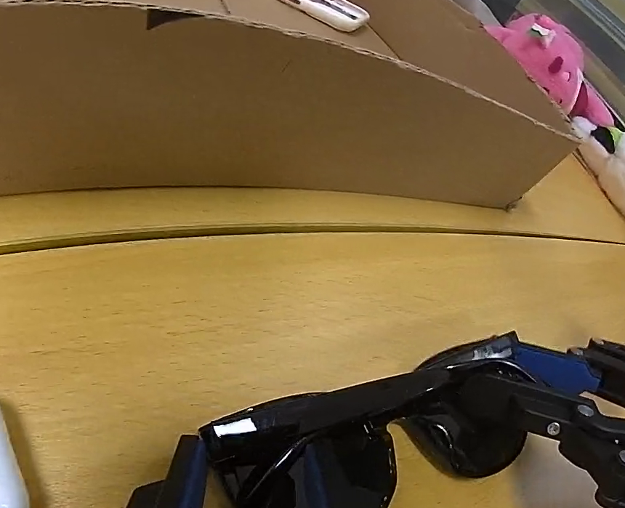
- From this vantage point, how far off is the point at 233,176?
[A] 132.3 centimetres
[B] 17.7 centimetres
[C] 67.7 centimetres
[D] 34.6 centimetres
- [B] 17.7 centimetres
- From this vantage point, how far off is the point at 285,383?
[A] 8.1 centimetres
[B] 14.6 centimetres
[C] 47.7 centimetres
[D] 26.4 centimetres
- [B] 14.6 centimetres
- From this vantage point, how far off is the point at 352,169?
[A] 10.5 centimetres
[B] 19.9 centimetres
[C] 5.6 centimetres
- [B] 19.9 centimetres
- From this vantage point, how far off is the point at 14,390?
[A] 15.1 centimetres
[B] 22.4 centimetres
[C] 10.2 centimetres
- [C] 10.2 centimetres
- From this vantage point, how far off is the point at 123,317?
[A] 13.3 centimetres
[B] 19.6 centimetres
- [A] 13.3 centimetres
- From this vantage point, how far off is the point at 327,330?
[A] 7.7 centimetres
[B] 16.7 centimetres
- [B] 16.7 centimetres
